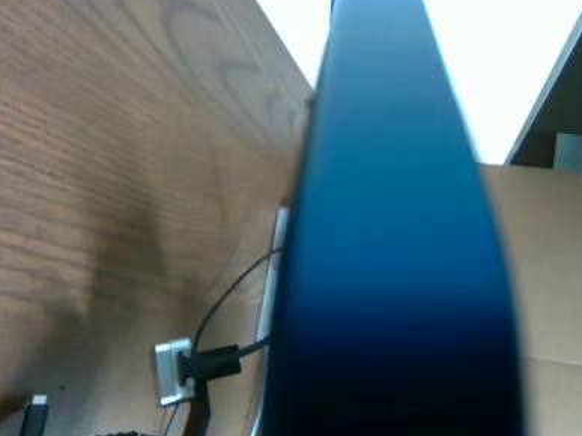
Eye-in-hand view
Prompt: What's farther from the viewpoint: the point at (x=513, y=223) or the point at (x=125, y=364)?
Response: The point at (x=513, y=223)

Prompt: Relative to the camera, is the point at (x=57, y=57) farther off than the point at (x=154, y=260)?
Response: No

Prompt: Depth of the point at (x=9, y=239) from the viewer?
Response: 30.8 centimetres

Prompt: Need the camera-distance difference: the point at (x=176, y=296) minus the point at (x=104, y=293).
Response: 10.0 centimetres

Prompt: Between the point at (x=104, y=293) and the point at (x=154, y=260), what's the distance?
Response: 6.3 centimetres

